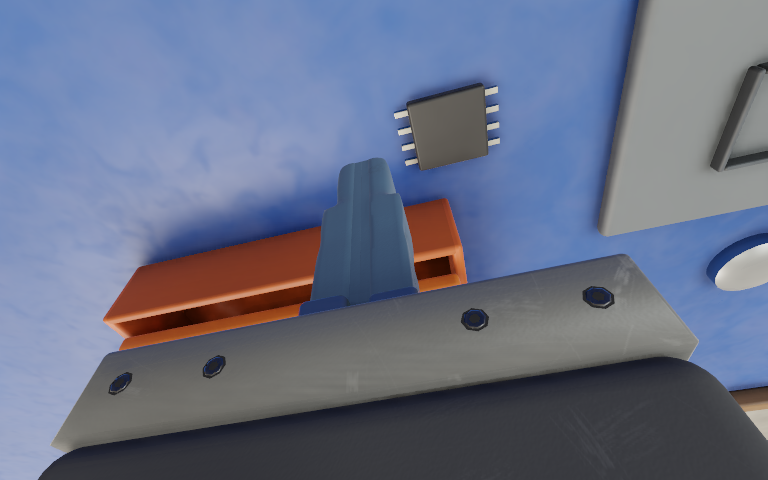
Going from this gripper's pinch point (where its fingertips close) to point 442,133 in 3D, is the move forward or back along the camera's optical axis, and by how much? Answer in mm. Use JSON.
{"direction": "forward", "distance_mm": 88}

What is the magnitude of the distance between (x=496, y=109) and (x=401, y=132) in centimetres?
6.4

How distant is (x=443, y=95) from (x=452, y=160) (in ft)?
0.152

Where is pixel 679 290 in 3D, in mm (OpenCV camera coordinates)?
(308, 53, 371)

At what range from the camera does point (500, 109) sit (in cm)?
23.9

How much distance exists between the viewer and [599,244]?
0.324m

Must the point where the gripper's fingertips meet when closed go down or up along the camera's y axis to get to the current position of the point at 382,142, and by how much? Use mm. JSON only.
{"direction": "up", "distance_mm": 43}

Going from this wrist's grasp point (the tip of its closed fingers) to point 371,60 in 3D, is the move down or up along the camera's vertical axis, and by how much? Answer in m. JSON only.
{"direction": "up", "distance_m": 0.084}

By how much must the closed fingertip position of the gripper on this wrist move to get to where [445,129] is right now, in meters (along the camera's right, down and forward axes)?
(0.048, -0.048, 0.086)

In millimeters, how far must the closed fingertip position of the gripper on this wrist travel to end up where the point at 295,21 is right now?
118

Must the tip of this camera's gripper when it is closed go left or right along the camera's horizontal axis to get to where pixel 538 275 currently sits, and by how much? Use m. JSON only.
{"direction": "right", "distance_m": 0.035}

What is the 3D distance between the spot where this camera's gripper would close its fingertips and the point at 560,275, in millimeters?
101

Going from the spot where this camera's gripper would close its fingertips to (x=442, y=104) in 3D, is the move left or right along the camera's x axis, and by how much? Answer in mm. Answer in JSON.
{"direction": "right", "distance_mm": 44}

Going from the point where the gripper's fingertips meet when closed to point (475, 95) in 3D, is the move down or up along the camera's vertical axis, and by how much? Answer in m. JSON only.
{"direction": "up", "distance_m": 0.066}

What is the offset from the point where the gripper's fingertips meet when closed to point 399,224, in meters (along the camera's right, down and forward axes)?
(0.011, 0.021, -0.044)

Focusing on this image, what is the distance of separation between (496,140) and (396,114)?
0.073 m

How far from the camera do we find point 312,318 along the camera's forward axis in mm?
72

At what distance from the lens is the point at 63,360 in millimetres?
412

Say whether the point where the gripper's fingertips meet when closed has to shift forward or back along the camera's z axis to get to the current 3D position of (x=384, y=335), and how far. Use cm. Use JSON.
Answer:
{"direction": "back", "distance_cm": 8.8}

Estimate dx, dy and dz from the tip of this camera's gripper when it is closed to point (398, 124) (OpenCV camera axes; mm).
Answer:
(17, -54, 91)
